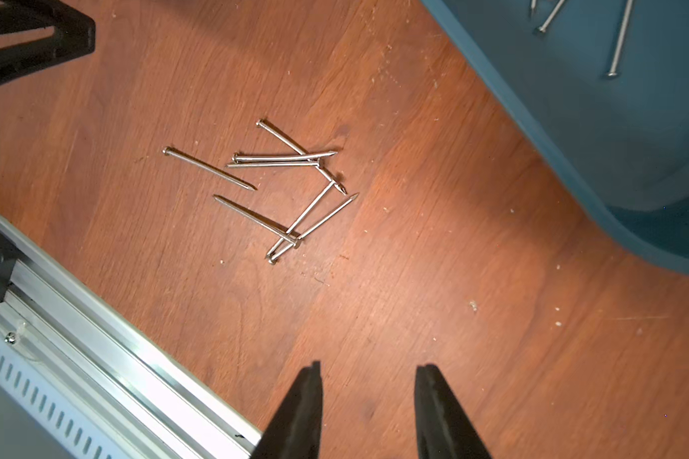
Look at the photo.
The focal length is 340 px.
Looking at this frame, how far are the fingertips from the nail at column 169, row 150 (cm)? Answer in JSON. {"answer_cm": 22.0}
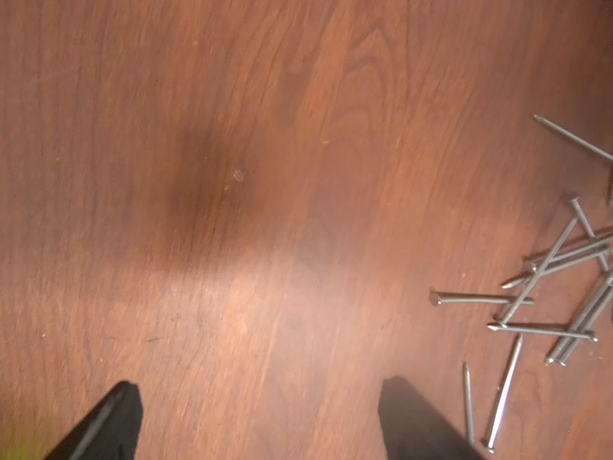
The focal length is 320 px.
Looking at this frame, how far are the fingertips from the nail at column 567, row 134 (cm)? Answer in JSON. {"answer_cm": 21.3}
